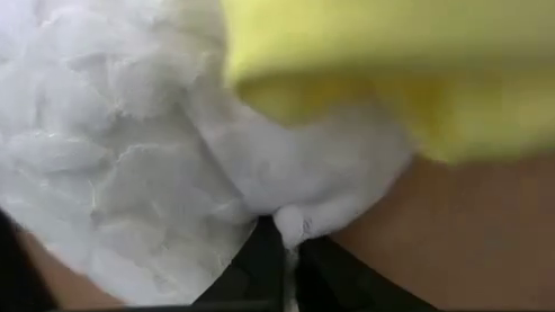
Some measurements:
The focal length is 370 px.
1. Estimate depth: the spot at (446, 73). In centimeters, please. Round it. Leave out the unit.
8
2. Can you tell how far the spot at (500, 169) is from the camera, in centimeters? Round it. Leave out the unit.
10
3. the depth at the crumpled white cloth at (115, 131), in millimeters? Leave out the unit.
87
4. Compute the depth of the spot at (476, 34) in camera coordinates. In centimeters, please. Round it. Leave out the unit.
7
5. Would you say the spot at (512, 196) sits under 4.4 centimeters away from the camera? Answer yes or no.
No
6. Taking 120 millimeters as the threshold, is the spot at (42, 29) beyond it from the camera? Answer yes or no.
No
